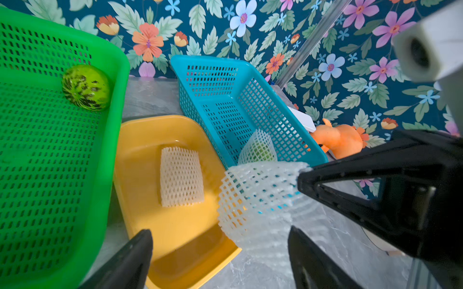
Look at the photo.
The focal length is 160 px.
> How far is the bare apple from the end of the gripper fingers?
The bare apple is 31.9 centimetres away.
